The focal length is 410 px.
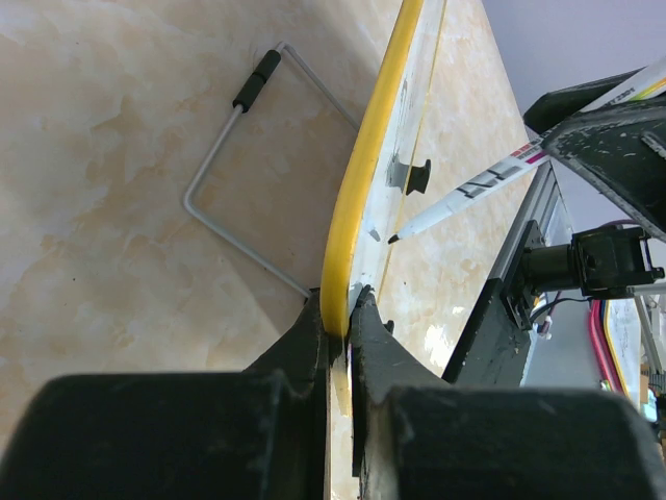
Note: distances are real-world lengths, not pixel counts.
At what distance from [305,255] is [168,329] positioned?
0.342 feet

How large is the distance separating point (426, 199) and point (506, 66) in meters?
0.464

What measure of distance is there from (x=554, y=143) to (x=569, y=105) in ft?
0.073

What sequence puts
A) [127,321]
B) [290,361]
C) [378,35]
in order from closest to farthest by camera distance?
[290,361]
[127,321]
[378,35]

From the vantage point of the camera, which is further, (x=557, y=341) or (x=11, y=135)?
(x=557, y=341)

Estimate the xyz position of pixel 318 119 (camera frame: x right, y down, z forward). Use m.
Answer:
(-0.015, -0.100, 0.308)

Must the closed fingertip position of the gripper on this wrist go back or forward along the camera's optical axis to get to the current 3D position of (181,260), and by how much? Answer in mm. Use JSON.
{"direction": "forward", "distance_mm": 62}

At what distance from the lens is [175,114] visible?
221 millimetres

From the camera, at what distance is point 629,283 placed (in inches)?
18.05

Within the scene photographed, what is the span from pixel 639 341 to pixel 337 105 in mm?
1110

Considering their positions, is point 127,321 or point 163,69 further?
point 163,69

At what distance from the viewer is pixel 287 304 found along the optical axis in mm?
258

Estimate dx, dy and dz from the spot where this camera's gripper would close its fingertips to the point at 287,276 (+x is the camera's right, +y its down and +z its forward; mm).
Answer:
(-33, -3, 111)

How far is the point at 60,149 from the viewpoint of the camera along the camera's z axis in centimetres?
17.9

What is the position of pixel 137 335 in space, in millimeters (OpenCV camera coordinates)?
(-94, 40, 190)

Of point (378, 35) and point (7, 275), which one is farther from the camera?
point (378, 35)

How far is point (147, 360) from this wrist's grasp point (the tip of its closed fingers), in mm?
106

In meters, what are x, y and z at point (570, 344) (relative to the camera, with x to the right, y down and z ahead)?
(0.403, 0.162, 0.699)

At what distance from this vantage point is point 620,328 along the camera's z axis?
893mm

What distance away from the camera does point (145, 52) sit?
0.214m

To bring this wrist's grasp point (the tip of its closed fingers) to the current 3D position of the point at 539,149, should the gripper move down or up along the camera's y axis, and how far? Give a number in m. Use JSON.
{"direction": "up", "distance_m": 0.060}

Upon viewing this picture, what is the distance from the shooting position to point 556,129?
0.149 meters

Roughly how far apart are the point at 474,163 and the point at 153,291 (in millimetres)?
431

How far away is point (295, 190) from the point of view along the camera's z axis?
0.913 feet

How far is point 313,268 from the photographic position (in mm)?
280

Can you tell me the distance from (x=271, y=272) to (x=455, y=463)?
22.6 centimetres

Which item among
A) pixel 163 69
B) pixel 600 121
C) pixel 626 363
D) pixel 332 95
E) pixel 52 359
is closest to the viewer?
pixel 600 121
